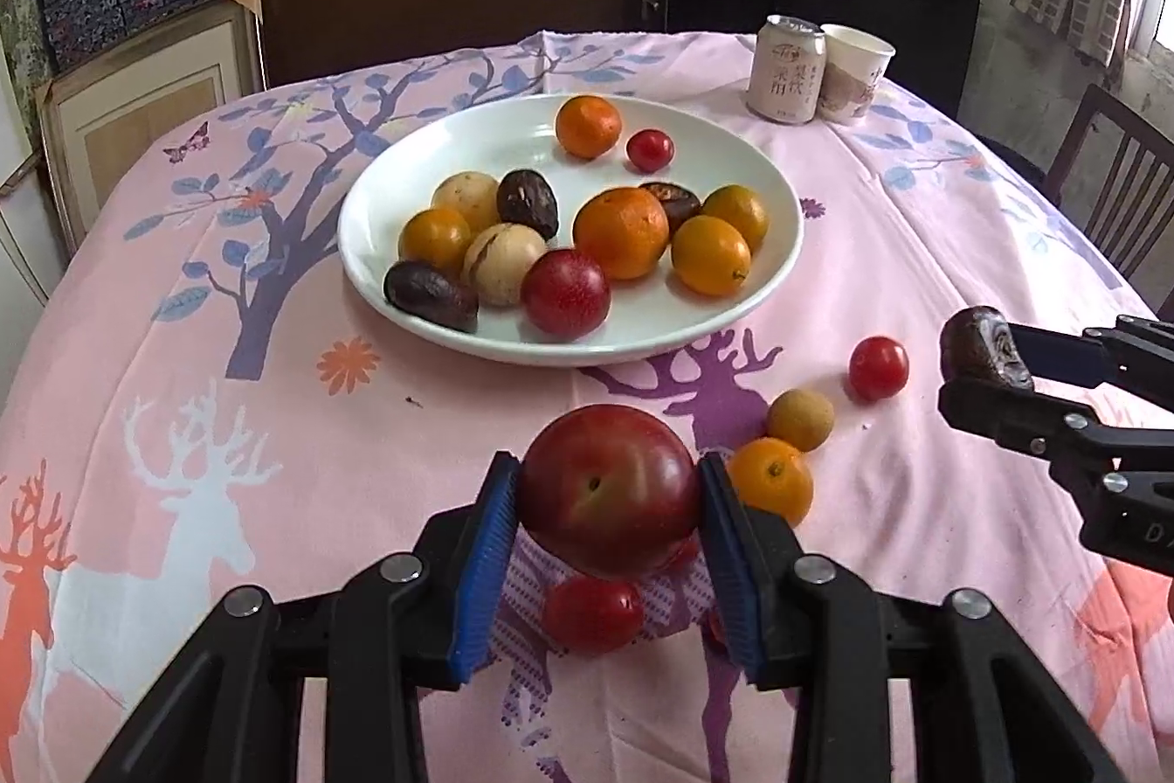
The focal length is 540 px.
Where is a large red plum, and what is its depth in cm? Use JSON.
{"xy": [610, 503], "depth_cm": 10.3}
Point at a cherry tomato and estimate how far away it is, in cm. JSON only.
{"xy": [878, 368], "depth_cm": 22.4}
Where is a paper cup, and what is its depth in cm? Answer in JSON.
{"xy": [854, 71], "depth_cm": 40.0}
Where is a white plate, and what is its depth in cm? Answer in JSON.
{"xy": [474, 136], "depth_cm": 35.0}
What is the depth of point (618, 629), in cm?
14.8
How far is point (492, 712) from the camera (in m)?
0.143
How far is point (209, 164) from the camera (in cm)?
37.4
